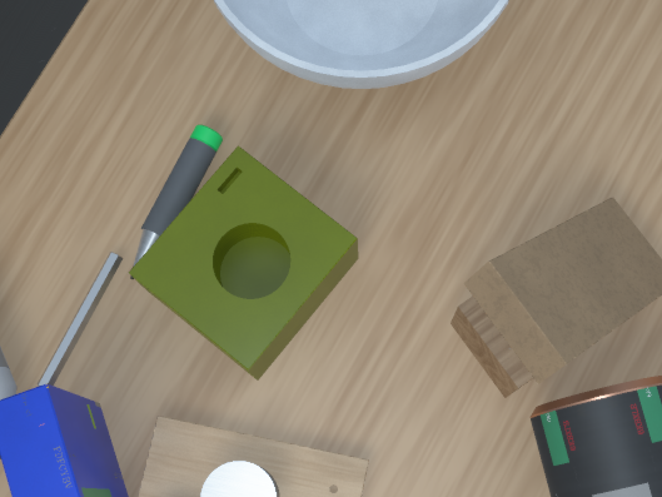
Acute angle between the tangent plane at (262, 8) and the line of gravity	44°
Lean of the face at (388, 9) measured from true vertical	90°
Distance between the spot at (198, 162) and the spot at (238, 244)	2.1 inches
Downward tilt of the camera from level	76°
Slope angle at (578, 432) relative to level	36°
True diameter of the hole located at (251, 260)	1.6 inches
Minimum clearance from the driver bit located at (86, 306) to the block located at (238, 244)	0.8 inches
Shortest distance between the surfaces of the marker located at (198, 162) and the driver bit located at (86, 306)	0.3 inches
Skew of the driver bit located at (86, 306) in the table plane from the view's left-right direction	63°
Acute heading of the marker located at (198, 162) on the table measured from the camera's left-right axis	64°
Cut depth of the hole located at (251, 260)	1.1 inches
